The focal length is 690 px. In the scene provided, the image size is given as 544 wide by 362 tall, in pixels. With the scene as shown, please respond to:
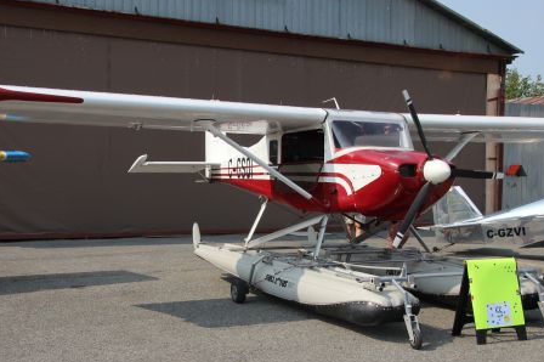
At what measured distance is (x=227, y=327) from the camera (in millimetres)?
7267

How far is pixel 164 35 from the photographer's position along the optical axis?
1720 cm

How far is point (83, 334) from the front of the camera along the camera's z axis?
22.3 ft

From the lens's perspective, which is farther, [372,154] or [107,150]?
[107,150]

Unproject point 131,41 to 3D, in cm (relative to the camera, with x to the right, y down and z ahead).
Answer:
(-341, -337, 1691)

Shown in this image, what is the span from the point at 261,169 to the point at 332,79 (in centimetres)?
958

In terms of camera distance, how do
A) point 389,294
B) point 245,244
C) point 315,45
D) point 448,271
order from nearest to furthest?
point 389,294 → point 448,271 → point 245,244 → point 315,45

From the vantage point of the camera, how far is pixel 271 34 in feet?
60.2

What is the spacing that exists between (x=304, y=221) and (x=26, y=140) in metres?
8.76

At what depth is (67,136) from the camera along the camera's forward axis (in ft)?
53.0

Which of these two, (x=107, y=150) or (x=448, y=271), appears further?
(x=107, y=150)

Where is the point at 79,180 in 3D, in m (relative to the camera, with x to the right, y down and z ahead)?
(-4.54, -0.01, 16.27)

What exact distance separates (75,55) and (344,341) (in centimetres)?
1189

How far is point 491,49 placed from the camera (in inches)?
864

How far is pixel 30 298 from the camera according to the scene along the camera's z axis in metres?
8.76

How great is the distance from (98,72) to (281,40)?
4960 mm

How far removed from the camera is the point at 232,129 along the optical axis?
997 centimetres

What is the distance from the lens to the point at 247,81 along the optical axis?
1823cm

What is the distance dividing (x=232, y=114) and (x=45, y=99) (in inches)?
95.3

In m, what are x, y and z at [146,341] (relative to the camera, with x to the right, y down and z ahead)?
(-1.20, 1.54, 6.54)

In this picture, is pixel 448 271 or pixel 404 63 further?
pixel 404 63

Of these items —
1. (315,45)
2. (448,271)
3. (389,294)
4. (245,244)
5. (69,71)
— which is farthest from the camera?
(315,45)

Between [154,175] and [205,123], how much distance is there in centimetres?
847
